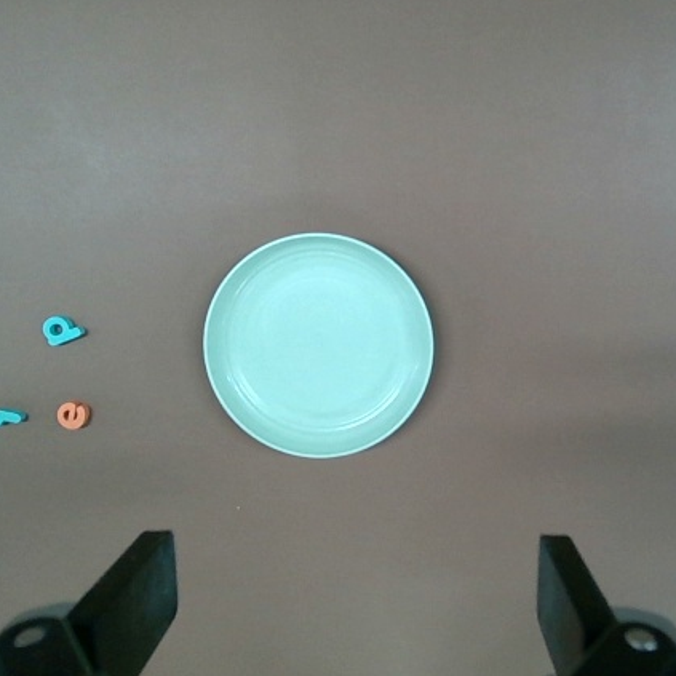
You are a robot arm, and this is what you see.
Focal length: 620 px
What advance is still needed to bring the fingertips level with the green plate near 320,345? The green plate near 320,345: 396 millimeters.
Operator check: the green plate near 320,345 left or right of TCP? Left, no doubt.
